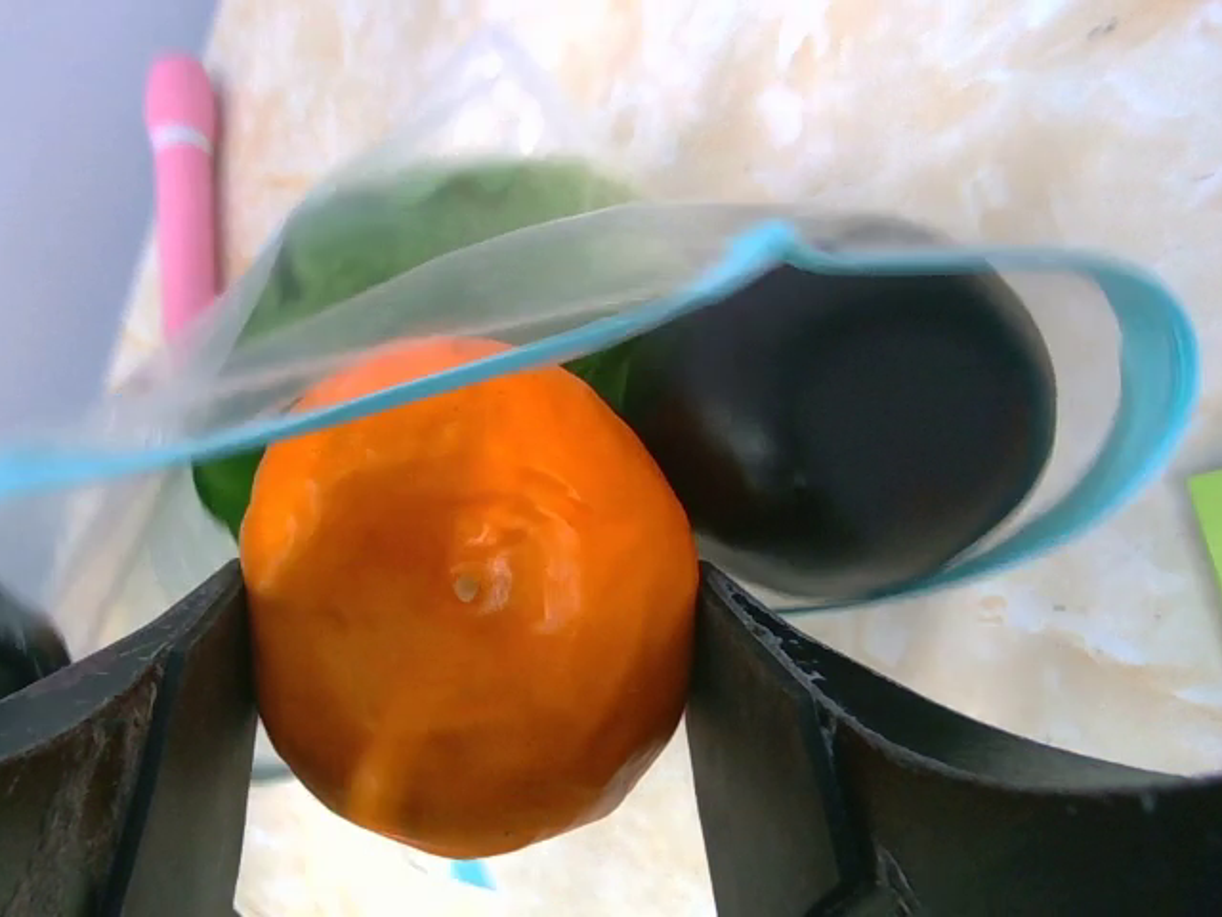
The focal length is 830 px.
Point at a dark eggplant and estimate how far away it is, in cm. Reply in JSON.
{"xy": [839, 405], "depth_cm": 15.5}
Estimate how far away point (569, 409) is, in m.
0.119
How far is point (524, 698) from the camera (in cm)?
10.6
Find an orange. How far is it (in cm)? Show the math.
Location: (466, 549)
Edges: (409, 405), (540, 837)
Apparent size = √((540 - 409)² + (837 - 405)²) = 451 px
True size ≈ 6.0 cm
Distance from the camera = focal length × true size / apparent size = 830 × 6.0 / 451 = 11.0 cm
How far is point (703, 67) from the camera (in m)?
0.327
